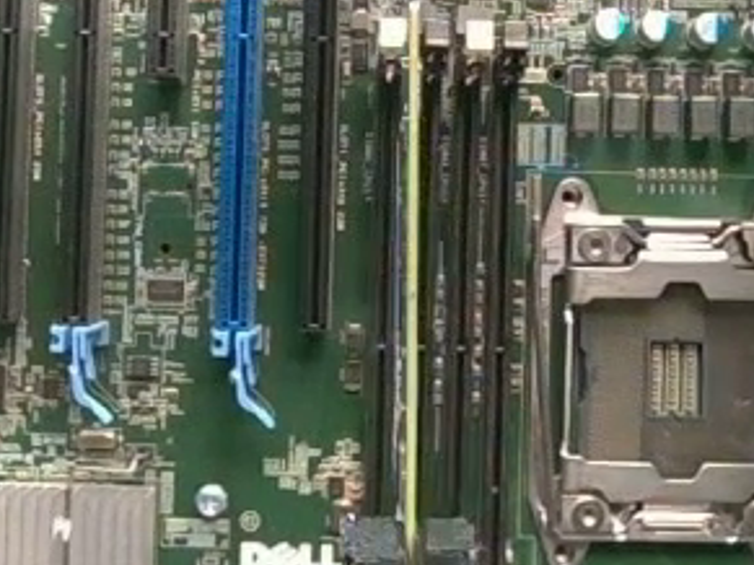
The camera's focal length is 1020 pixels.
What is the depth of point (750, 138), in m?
0.27
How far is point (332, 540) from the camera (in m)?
0.27
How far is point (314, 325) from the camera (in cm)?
26.4
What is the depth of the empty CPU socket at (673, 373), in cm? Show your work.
Real size ≈ 8.4 cm
Endpoints: (671, 220), (676, 541)
Apparent size = √((676 - 671)² + (541 - 220)²) = 321 px
Depth = focal length × real size / apparent size = 1020 × 8.4 / 321 = 26.7 cm
